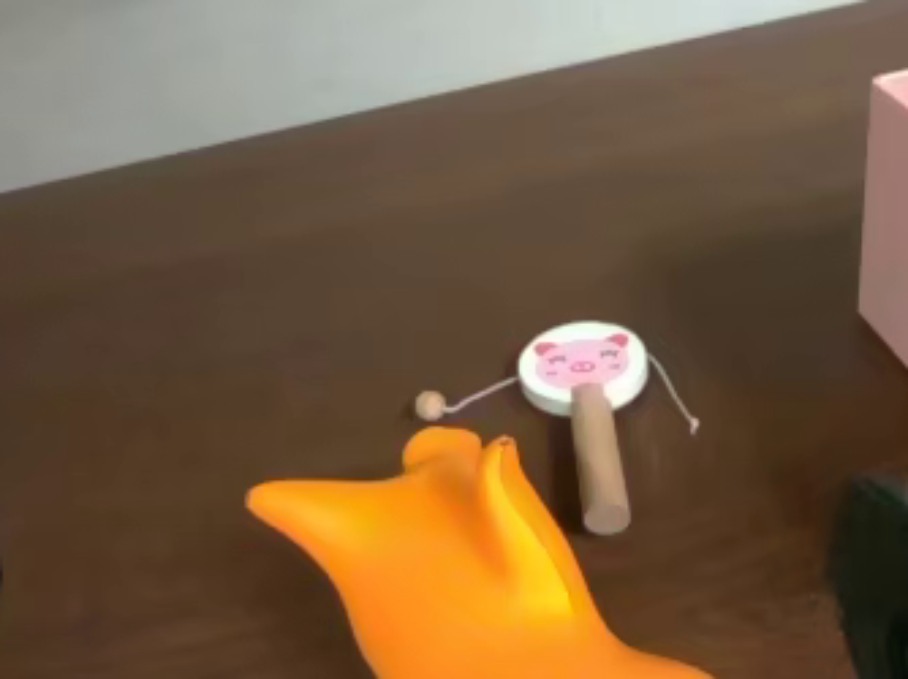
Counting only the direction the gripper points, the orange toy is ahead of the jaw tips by 9.3 cm.
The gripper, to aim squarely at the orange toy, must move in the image down.
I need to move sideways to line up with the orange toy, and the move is 0.5 cm to the right.
